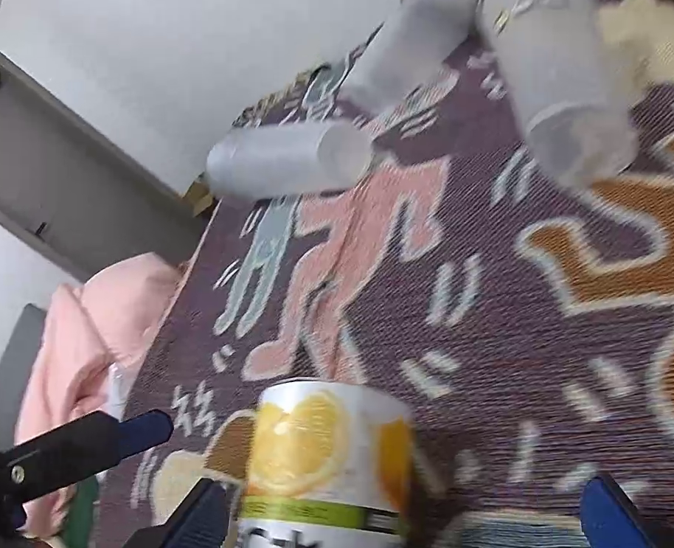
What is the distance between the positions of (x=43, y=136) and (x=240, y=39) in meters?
1.402

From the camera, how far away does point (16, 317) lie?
1.953 m

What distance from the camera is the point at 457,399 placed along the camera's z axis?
18.4cm

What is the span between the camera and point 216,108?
233.7 cm

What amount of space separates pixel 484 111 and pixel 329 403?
25.7cm

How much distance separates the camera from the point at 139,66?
7.073 feet

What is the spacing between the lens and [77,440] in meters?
0.120

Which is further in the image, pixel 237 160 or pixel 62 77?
pixel 62 77

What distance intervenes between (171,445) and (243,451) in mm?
108

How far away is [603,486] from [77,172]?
9.804ft

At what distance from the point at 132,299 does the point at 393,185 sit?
1508 millimetres

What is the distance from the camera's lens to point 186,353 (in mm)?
407

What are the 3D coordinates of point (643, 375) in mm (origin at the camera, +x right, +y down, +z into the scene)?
(109, 33, 133)

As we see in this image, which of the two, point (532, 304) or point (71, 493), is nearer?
point (532, 304)

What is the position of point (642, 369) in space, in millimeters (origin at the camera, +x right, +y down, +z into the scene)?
(110, 31, 134)

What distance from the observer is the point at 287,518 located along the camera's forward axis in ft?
0.419

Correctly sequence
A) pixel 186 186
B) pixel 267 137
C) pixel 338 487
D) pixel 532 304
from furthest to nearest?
pixel 186 186
pixel 267 137
pixel 532 304
pixel 338 487

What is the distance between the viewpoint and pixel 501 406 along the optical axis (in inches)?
6.59

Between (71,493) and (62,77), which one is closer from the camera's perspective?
(71,493)

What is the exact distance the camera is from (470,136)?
302 mm

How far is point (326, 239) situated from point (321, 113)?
0.266 m

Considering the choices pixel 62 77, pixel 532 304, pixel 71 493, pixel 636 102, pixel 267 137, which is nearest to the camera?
pixel 532 304

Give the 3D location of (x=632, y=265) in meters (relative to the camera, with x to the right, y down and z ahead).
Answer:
(0.122, -0.008, 0.161)
